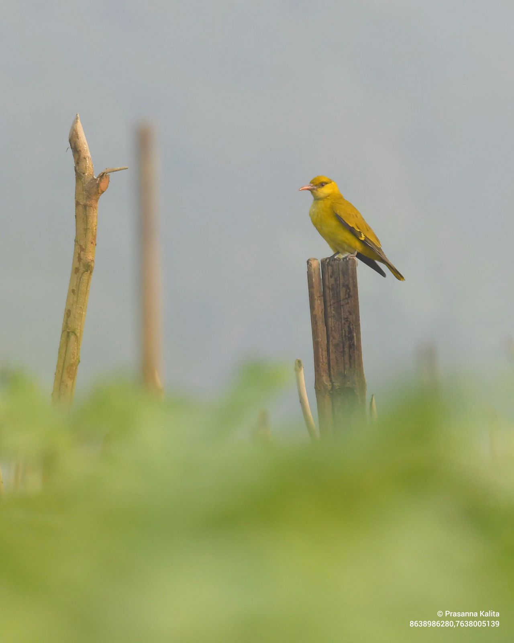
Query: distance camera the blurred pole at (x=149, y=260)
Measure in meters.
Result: Looks like 2.07 metres.
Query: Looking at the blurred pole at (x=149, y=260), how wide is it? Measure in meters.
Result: About 0.03 metres.
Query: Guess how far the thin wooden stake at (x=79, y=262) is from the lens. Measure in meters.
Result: 1.99 metres from the camera.
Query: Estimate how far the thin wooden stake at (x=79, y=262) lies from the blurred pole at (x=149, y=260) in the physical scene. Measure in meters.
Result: About 0.15 metres apart.
